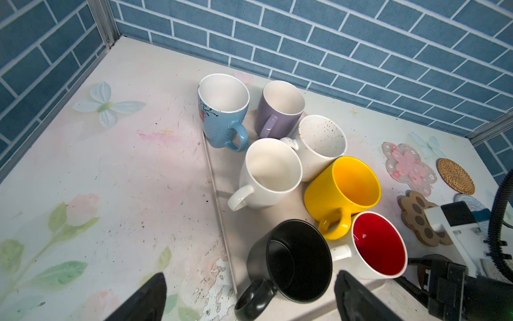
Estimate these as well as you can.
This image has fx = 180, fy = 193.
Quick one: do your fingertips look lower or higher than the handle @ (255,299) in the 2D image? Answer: higher
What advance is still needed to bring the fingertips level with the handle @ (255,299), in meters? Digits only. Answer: 0.053
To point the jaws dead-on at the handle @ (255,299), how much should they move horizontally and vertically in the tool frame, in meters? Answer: 0.005 to the right, then 0.116 down
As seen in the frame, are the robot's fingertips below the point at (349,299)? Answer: no
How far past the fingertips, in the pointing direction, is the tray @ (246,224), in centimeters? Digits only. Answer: 17.1
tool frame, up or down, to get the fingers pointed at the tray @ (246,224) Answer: down
